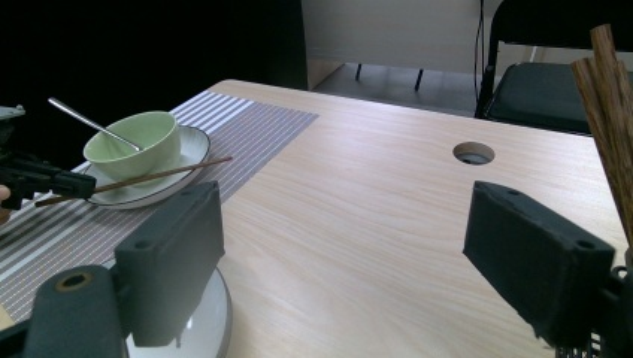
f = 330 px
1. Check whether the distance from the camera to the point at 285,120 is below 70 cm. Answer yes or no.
yes
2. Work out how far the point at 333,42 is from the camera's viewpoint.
approx. 177.4 cm
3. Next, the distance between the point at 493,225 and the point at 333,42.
approx. 185.0 cm
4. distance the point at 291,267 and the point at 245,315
approx. 6.1 cm
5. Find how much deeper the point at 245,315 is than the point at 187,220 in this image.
approx. 21.6 cm
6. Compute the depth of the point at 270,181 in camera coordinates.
approx. 43.1 cm
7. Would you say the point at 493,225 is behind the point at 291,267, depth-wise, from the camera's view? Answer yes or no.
no
